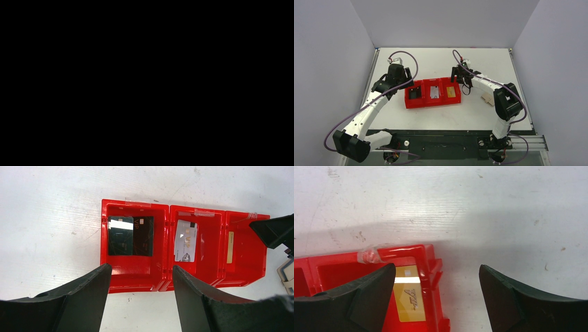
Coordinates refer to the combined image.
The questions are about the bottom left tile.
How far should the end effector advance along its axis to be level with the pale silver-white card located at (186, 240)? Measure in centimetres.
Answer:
17.5
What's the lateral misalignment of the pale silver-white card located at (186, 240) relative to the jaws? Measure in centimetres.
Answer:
10.4 right
